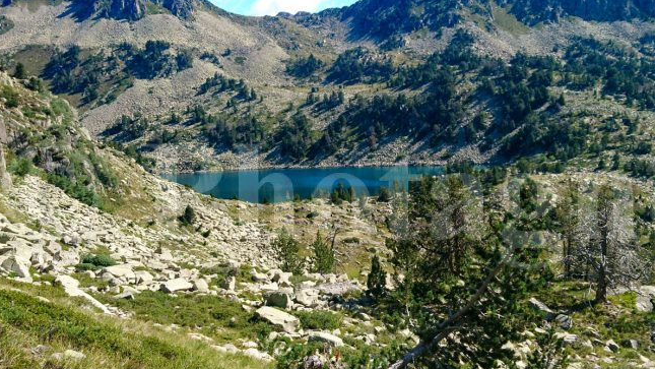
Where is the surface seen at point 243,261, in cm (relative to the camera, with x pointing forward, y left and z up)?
(3245, 604, -582)

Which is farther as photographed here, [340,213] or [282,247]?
[340,213]

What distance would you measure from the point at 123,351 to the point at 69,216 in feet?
70.9

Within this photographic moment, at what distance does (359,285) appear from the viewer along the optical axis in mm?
28460

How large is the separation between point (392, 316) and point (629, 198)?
6893cm

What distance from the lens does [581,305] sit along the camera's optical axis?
28.5m

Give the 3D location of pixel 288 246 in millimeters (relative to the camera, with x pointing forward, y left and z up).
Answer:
(33064, 2743, -4832)

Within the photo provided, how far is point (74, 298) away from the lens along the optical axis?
1392 cm

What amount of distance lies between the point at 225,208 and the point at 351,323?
35324 millimetres

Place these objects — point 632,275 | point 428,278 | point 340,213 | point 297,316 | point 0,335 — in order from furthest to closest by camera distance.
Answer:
1. point 340,213
2. point 632,275
3. point 297,316
4. point 428,278
5. point 0,335

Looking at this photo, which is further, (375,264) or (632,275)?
(632,275)

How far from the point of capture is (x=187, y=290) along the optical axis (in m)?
19.1

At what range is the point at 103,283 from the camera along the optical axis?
17508 mm

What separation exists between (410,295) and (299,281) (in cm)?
1526

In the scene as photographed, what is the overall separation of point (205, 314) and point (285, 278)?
380 inches

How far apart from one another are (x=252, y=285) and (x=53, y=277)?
8.97 metres

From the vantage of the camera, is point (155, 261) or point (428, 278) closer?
point (428, 278)

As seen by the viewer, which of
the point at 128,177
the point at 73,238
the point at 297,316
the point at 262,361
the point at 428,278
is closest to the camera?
the point at 262,361

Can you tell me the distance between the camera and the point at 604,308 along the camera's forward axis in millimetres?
27699

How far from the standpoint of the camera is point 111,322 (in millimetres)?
11359

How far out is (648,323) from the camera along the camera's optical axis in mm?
25184

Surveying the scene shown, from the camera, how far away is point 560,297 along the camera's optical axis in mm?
10319

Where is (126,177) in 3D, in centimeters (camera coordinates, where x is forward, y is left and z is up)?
(4212, 1832, 56)
